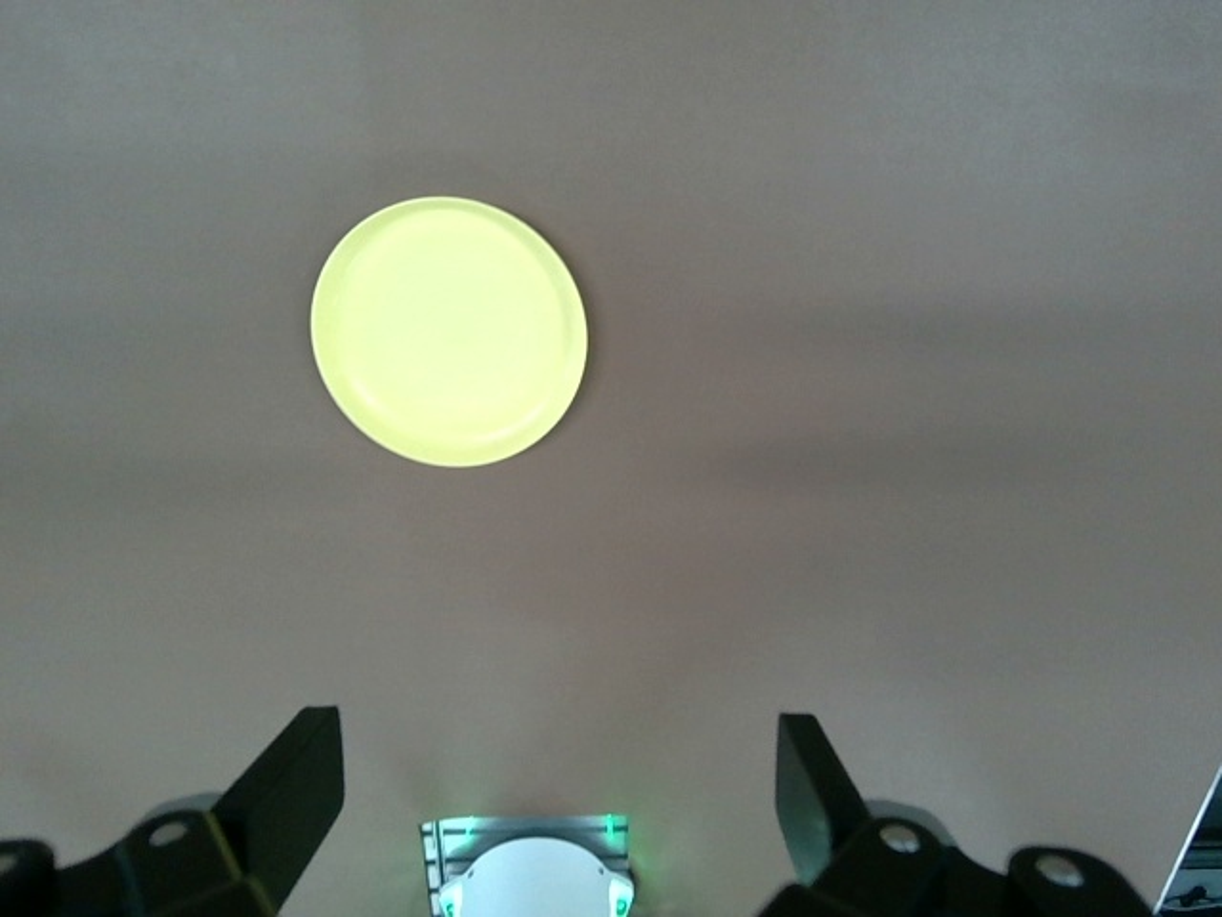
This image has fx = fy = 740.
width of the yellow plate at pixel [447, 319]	18 cm.
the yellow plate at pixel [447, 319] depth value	51 cm.
